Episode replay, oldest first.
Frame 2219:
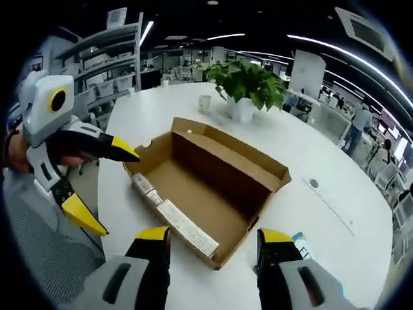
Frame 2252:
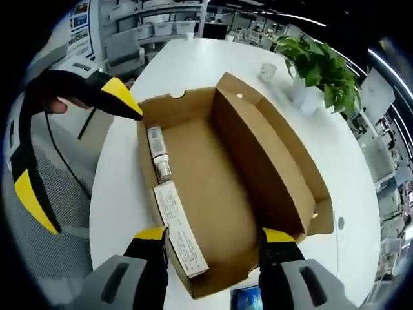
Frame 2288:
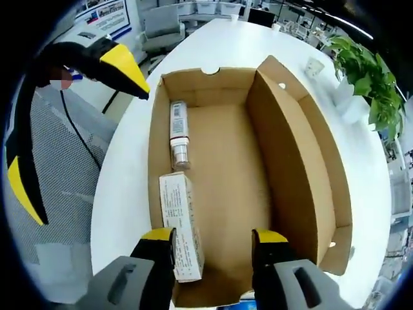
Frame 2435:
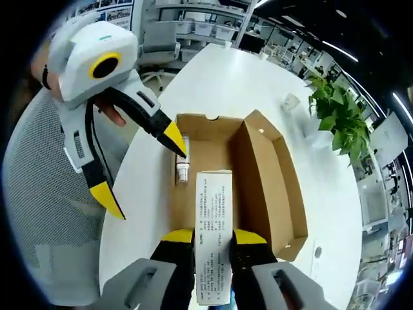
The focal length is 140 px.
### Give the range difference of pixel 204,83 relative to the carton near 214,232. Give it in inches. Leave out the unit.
16.2

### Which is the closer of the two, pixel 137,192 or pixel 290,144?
pixel 137,192

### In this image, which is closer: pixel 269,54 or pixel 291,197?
pixel 291,197

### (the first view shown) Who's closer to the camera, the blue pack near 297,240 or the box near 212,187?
blue pack

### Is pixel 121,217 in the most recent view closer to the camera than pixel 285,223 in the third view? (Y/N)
Y

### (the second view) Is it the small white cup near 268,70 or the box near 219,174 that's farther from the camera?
small white cup

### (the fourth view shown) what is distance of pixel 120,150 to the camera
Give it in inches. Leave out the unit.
11.4

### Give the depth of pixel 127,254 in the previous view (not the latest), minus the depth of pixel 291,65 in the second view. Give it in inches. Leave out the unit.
-10.8

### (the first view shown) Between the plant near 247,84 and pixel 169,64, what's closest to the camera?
plant near 247,84

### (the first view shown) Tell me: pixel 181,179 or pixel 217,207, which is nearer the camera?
pixel 217,207

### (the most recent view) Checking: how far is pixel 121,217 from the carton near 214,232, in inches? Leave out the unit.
3.9

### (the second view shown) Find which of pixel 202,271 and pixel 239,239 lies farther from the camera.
pixel 239,239

